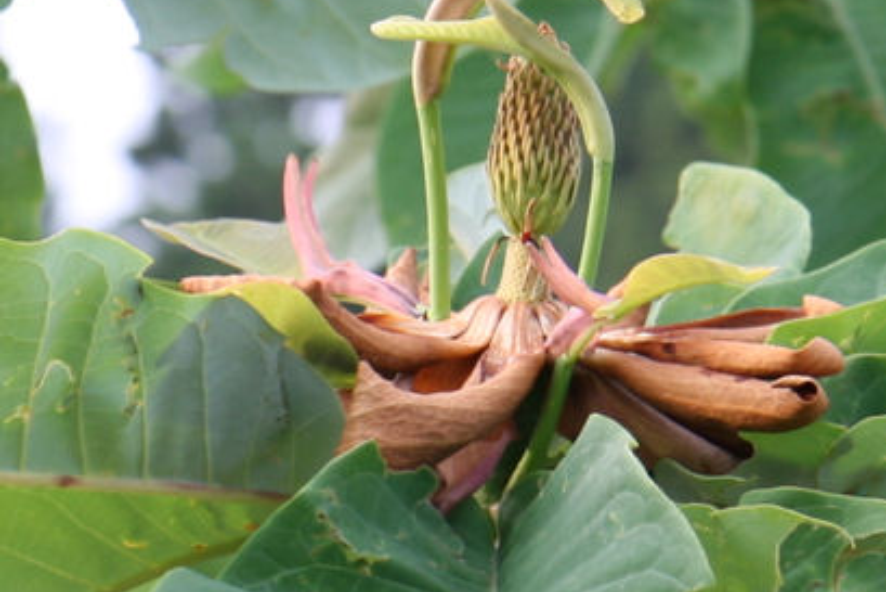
Q: Looking at this photo, what's the depth of the point at [397, 478] in cm? Leave out the unit.
A: 64.0
Q: What distance is the green leaf at [848, 512] from the camera at in cm? Leave out the unit.
A: 62.4
Q: Is the brown withered petal at [728, 352] nearer than 45 centimetres to the camera or not? Yes or no?
A: no
Q: How far is the seed cone at [533, 150] from me, looking through this camera in cm? Leave out the unit.
A: 69.0
Q: camera to the thick green stem at [436, 209] distance pls
(in cm) Leave out the unit.
A: 69.1
Q: What depth does the camera see the point at [466, 441] at in cm? Leave out the unit.
A: 64.7
Q: Camera distance of the point at [865, 285] in cm? Leave out the unit.
A: 75.8
